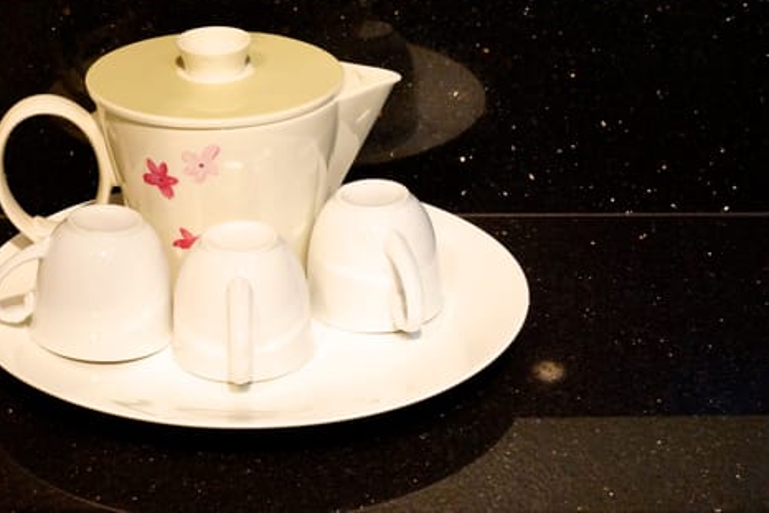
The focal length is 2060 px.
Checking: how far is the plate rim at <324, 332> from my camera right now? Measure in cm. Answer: about 118.2cm
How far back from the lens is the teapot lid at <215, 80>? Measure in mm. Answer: about 1171mm
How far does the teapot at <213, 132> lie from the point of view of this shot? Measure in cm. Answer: about 112.5cm
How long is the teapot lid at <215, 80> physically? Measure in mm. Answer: about 144mm
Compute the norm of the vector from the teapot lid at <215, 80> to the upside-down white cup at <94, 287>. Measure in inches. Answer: about 5.6in
